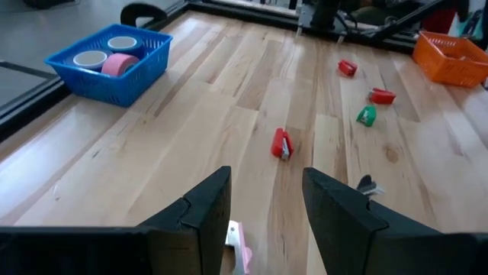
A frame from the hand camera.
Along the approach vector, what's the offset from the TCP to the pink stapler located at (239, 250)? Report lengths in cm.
7.3 cm
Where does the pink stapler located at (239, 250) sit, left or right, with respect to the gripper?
left
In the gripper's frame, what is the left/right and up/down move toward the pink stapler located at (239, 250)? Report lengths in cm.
left 1.5 cm and down 10.8 cm
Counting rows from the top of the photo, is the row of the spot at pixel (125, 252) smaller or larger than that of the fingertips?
larger
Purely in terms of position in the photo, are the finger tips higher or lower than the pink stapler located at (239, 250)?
higher
